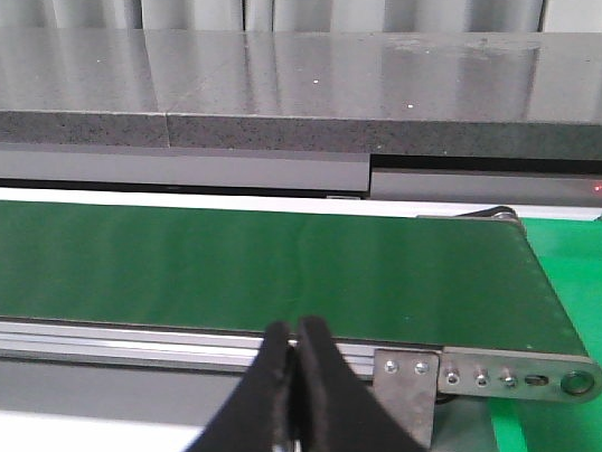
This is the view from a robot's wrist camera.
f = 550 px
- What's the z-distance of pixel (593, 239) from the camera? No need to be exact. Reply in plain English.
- 50 cm, roughly.
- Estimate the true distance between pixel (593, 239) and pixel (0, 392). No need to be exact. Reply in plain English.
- The distance is about 48 cm.
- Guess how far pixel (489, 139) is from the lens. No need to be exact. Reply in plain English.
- Close to 56 cm.
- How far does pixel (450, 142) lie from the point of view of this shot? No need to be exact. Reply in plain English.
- Its depth is about 57 cm.
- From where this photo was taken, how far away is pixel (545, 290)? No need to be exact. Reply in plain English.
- 34 cm, roughly.
